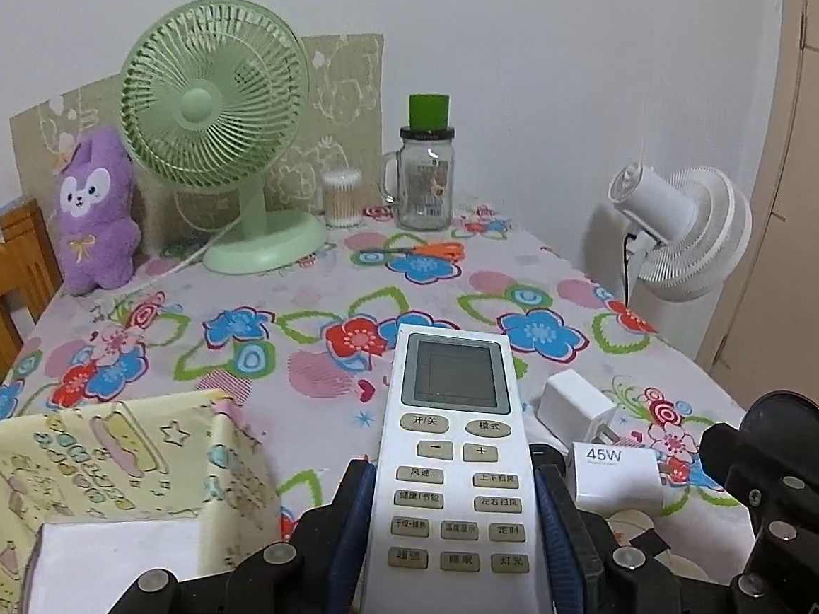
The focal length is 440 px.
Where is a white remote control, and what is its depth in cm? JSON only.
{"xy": [454, 582], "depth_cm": 8.9}
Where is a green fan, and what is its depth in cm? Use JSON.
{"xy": [215, 80], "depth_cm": 29.9}
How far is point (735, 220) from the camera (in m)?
0.605
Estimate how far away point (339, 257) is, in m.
0.503
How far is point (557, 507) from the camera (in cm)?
9.6
